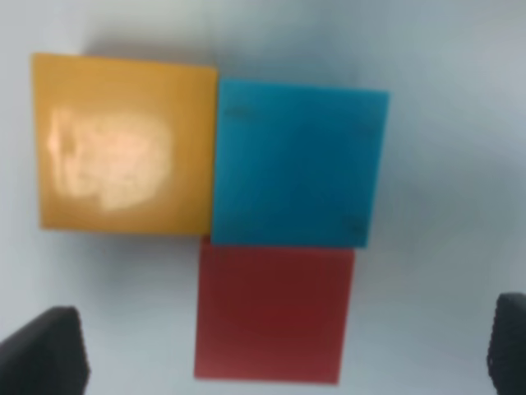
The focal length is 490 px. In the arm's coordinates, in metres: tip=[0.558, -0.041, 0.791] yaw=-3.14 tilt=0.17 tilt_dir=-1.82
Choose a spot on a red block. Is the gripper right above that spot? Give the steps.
Red block: pixel (271, 313)
Spot straight below the gripper: (275, 301)
Gap right in the image ≈ -0.002 m
Gap up in the image ≈ -0.004 m
Image right, in the arm's axes = (cos(yaw), sin(yaw)) = (cos(-3.14), sin(-3.14)) = (-1.000, -0.002)
Image up, in the arm's axes = (-sin(yaw), cos(yaw)) = (0.002, -1.000)
Move = gap right * image right + gap up * image up = -0.002 * (-1.000, -0.002) + (-0.004) * (0.002, -1.000) = (0.002, 0.004) m
New position = tip + move = (0.558, -0.041) + (0.002, 0.004) = (0.560, -0.037) m
Distance to move = sqrt(0.002^2 + 0.004^2) = 0.004 m
Lined up (within 0.02 m)? 0.004 < 0.02, so yes
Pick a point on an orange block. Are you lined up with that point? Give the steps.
Orange block: pixel (124, 144)
Spot straight below the gripper: (275, 301)
Gap right in the image ≈ -0.038 m
Gap up in the image ≈ 0.043 m
Image right, in the arm's axes = (cos(yaw), sin(yaw)) = (cos(-3.14), sin(-3.14)) = (-1.000, -0.002)
Image up, in the arm's axes = (-sin(yaw), cos(yaw)) = (0.002, -1.000)
Move = gap right * image right + gap up * image up = -0.038 * (-1.000, -0.002) + 0.043 * (0.002, -1.000) = (0.038, -0.043) m
New position = tip + move = (0.558, -0.041) + (0.038, -0.043) = (0.596, -0.084) m
Distance to move = sqrt(0.038^2 + (-0.043)^2) = 0.057 m
Lined up (within 0.02 m)? 0.057 >= 0.02, so no
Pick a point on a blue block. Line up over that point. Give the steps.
Blue block: pixel (296, 164)
Spot straight below the gripper: (275, 301)
Gap right in the image ≈ 0.004 m
Gap up in the image ≈ 0.038 m
Image right, in the arm's axes = (cos(yaw), sin(yaw)) = (cos(-3.14), sin(-3.14)) = (-1.000, -0.002)
Image up, in the arm's axes = (-sin(yaw), cos(yaw)) = (0.002, -1.000)
Move = gap right * image right + gap up * image up = 0.004 * (-1.000, -0.002) + 0.038 * (0.002, -1.000) = (-0.004, -0.038) m
New position = tip + move = (0.558, -0.041) + (-0.004, -0.038) = (0.554, -0.079) m
Distance to move = sqrt((-0.004)^2 + (-0.038)^2) = 0.038 m
Lined up already (within 0.02 m)? 0.038 >= 0.02, so no
